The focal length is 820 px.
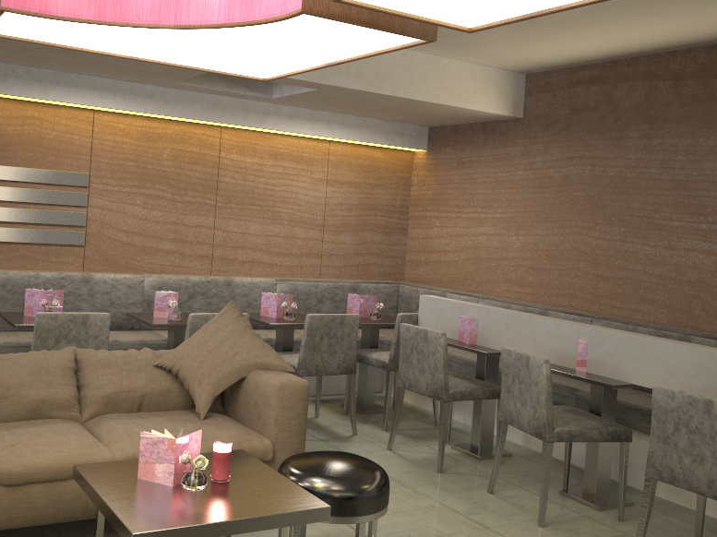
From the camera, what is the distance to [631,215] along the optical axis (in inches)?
205

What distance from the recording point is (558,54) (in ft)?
17.3

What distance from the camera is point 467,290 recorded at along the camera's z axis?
6469 millimetres

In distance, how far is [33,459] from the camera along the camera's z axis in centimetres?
297

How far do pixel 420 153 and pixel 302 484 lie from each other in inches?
178

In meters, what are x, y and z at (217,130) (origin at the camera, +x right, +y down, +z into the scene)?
(-1.06, -1.04, 6.05)

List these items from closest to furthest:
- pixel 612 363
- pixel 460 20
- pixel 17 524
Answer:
pixel 460 20 → pixel 17 524 → pixel 612 363

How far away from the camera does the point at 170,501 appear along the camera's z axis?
257 cm

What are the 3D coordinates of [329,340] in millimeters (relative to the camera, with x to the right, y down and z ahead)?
(-176, 434, 4990)

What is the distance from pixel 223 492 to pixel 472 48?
139 inches

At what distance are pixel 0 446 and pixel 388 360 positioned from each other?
282 centimetres

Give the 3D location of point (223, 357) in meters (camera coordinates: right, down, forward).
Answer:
(-0.61, 0.40, 3.70)

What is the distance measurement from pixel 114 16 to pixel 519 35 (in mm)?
2948

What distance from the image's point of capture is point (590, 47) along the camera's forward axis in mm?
5028

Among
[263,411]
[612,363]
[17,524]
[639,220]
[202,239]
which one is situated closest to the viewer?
[17,524]

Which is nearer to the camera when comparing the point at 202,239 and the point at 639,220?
the point at 639,220

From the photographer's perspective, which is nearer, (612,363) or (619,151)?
(612,363)

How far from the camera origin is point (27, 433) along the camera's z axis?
3.21m

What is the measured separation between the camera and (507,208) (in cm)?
612

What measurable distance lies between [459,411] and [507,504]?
1.67m

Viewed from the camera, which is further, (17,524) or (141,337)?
(141,337)

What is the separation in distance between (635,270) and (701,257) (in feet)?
1.50

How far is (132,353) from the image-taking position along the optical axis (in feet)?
12.2
